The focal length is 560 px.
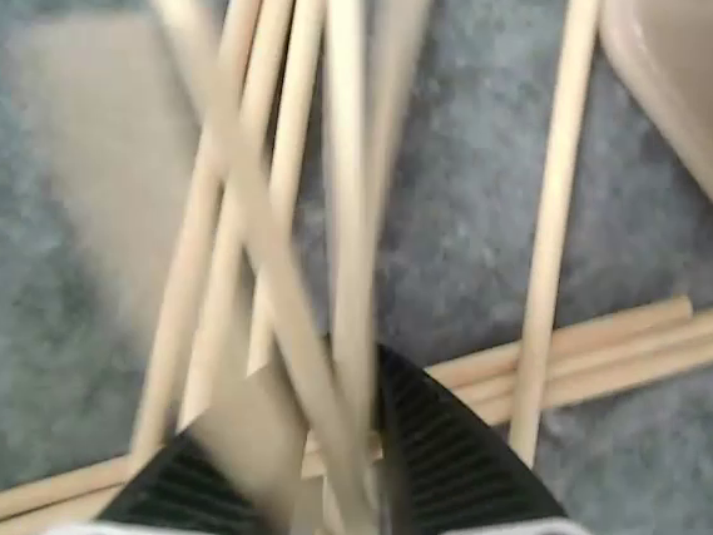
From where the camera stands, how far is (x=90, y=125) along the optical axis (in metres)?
0.122

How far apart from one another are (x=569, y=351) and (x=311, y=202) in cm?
6.5

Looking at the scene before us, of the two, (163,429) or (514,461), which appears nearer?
(514,461)

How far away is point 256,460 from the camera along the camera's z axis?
0.094m

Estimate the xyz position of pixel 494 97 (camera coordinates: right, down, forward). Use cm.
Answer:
(2.9, -3.6, 11.9)

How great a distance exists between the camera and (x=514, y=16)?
11.6 cm

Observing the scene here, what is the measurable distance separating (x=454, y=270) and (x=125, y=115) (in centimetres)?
7.7

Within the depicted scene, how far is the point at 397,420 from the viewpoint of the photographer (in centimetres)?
10.3

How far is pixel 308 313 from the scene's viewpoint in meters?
0.120

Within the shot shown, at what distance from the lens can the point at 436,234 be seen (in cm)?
12.3

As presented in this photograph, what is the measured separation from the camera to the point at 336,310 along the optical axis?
0.120m

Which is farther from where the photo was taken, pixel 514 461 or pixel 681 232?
pixel 681 232

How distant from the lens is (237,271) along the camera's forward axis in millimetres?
121

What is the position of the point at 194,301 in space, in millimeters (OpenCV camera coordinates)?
(-35, 7, 125)

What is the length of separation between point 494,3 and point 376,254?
5.8 cm

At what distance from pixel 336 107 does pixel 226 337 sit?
0.054m

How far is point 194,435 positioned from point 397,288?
0.170ft

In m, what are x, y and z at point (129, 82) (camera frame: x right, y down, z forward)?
(-0.047, -0.038, 0.120)

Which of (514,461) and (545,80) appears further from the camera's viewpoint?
(545,80)

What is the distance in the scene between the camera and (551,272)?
0.399 ft

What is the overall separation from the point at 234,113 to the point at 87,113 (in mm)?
31
